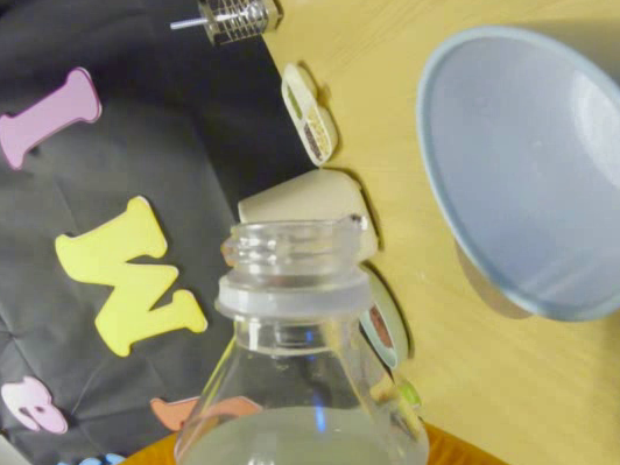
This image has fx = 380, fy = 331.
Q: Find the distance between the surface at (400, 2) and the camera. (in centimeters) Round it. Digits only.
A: 24
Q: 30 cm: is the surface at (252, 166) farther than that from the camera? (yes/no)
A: yes
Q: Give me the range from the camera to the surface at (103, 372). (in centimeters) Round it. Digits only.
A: 75
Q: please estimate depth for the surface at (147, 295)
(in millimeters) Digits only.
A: 750
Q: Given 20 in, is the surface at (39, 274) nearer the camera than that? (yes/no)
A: no
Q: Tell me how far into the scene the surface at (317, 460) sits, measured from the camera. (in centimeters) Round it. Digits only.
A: 7
